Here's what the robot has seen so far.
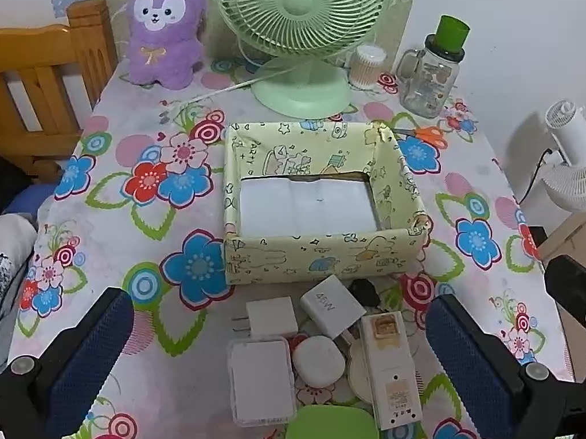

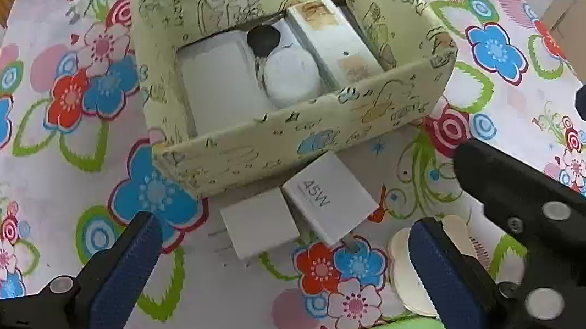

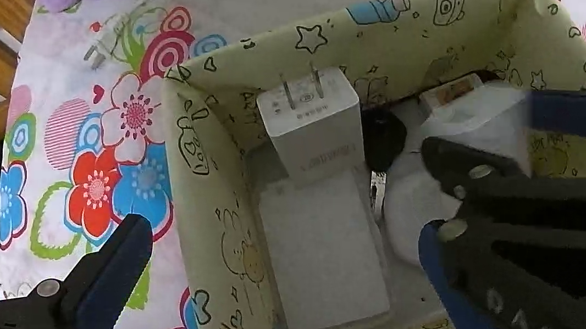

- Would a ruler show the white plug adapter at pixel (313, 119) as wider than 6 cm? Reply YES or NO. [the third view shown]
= NO
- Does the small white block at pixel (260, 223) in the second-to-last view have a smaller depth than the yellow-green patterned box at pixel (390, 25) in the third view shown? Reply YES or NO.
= NO
